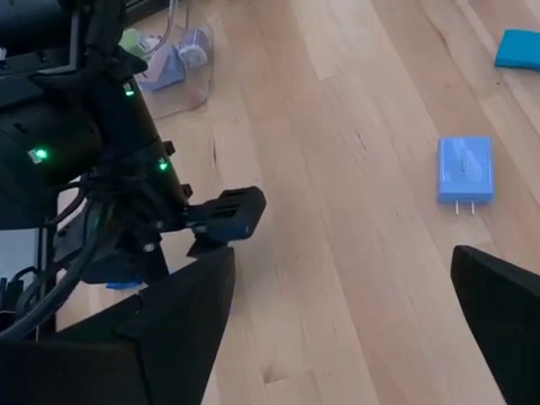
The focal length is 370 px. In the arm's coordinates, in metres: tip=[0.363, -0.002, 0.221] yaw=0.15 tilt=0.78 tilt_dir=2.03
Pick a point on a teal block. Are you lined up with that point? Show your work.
Teal block: at (536, 51)
Spot straight below the gripper: (402, 317)
Error right in the image ≈ 0.149 m
Error up in the image ≈ 0.242 m
Image right, in the arm's axes = (cos(yaw), sin(yaw)) = (cos(0.15), sin(0.15)) = (0.989, 0.149)
Image up, in the arm's axes = (-sin(yaw), cos(yaw)) = (-0.149, 0.989)
Move = error right · image right + error up · image up = 0.149 · (0.989, 0.149) + 0.242 · (-0.149, 0.989) = (0.111, 0.262) m
Goal = tip + move = (0.363, -0.002) + (0.111, 0.262) = (0.474, 0.260) m
Distance to move = √(0.111² + 0.262²) = 0.285 m
Lined up (within 0.02 m)? 0.285 ≥ 0.02, so no
